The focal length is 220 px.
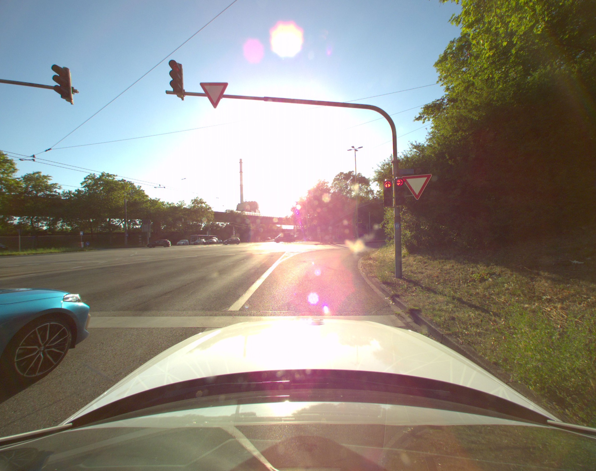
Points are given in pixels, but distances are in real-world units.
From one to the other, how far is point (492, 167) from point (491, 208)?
131 cm

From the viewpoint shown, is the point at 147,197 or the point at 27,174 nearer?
the point at 27,174

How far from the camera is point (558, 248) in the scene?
16.6 feet

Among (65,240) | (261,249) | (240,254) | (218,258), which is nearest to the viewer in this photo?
(218,258)

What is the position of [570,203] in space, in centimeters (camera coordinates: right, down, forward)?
(721, -82, 600)

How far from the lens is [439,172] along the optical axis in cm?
759

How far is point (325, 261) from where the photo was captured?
41.9 ft

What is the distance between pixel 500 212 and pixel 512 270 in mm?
2035

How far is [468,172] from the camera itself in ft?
25.1

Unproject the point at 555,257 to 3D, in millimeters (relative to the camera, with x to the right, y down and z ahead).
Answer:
(5536, 493, 4879)

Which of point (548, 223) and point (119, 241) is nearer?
point (548, 223)

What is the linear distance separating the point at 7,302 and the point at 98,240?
8474cm

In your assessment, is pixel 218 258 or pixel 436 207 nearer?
pixel 436 207

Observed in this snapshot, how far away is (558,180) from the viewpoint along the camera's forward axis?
19.4ft

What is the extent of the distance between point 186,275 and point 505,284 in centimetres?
980

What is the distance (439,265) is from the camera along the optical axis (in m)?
7.33

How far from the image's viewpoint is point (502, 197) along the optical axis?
6.62 meters

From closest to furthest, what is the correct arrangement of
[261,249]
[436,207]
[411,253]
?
1. [436,207]
2. [411,253]
3. [261,249]

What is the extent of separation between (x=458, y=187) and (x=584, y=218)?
2948mm

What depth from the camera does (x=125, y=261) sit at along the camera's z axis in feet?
50.4

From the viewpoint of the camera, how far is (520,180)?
21.3 ft

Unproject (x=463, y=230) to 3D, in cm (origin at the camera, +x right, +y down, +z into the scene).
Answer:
(507, -13, 700)

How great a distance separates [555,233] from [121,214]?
70.6m
